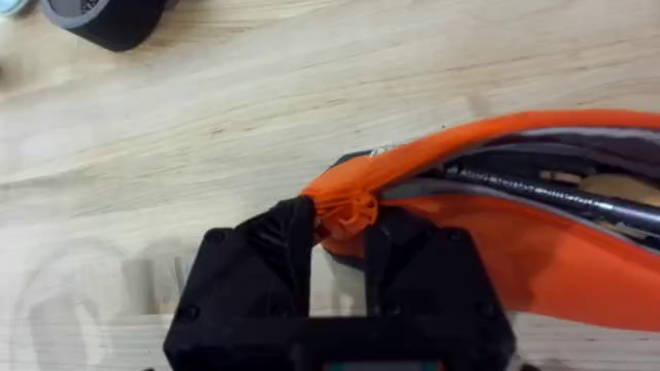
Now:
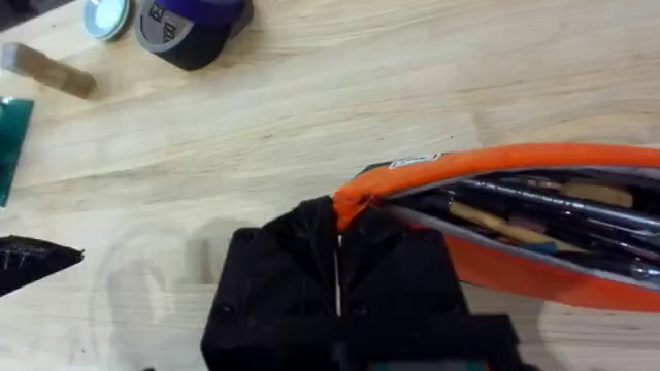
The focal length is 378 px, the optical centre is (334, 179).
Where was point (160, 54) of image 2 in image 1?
[76, 30]
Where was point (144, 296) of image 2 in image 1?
[76, 330]
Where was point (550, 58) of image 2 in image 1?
[560, 27]
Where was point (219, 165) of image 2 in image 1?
[159, 168]
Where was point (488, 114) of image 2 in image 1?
[487, 98]
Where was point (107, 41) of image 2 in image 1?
[14, 17]
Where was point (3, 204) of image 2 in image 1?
out of view
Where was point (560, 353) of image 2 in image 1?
out of view
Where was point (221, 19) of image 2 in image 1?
out of view
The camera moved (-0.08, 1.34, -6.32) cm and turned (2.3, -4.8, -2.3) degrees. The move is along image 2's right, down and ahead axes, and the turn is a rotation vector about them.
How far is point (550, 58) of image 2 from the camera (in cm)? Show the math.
In image 1: (560, 27)
Lens distortion: small
Without the rotation = (560, 27) rotated by (-2.3, 4.8, 2.3) degrees = (607, 46)
Shift in x = 607 - 550 = 57 px
Pixels from centre = 607 - 334 = 273 px
Depth = (focal length * move right - pixels from centre * move ahead) / shift = (378 * (-0.08) - 273 * (-6.32)) / 57 = (-30.24 - (-1725.36)) / 57 = 1695.12 / 57 = 29.7 cm
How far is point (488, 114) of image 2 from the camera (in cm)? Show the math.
In image 1: (487, 98)
Lens distortion: small
Without the rotation = (487, 98) rotated by (-2.3, 4.8, 2.3) degrees = (527, 118)
Shift in x = 527 - 488 = 39 px
Pixels from centre = 527 - 334 = 193 px
Depth = (focal length * move right - pixels from centre * move ahead) / shift = (378 * (-0.08) - 193 * (-6.32)) / 39 = (-30.24 - (-1219.76)) / 39 = 1189.52 / 39 = 30.5 cm
